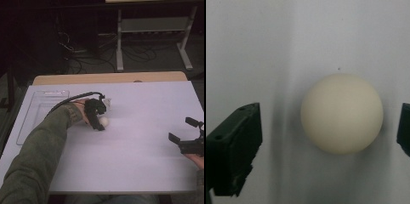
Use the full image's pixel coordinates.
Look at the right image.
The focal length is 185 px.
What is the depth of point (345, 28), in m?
0.117
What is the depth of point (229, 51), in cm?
12.1
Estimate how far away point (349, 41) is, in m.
0.116
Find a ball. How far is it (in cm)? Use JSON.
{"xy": [342, 115], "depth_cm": 7.8}
